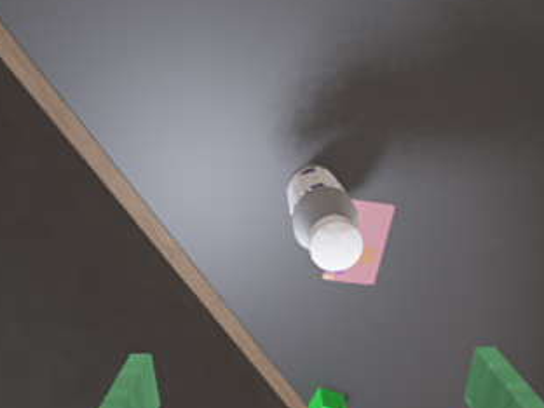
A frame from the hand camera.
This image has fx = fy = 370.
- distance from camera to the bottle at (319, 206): 235 millimeters
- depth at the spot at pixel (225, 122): 333 millimeters
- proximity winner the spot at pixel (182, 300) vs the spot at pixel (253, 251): the spot at pixel (253, 251)
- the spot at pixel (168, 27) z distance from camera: 314 millimeters
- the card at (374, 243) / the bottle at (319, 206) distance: 151 millimeters
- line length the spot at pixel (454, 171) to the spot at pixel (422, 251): 82 millimeters
